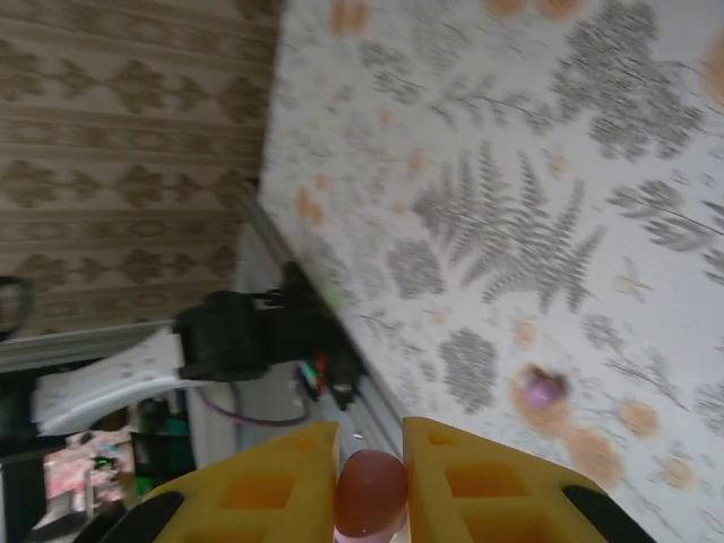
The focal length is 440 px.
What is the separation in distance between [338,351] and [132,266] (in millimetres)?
435

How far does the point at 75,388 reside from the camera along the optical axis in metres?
0.450

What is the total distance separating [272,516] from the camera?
58mm

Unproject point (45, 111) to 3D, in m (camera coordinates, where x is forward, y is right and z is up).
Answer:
(0.542, -0.397, 0.198)

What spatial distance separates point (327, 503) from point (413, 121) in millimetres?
319

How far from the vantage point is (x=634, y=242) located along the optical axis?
211 mm

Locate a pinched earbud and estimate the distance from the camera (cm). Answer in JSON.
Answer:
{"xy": [370, 492], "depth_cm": 8.4}

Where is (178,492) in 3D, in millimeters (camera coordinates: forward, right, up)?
(63, -27, -32)

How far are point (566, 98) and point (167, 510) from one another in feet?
0.834

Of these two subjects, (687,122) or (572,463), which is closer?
(687,122)

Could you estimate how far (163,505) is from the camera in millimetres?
60

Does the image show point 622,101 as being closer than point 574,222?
Yes

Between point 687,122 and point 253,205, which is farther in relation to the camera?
point 253,205

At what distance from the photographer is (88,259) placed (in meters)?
0.670

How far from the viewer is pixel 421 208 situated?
1.133 feet

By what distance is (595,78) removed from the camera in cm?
22.0

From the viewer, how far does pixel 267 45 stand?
62.0cm

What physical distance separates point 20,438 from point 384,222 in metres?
0.409
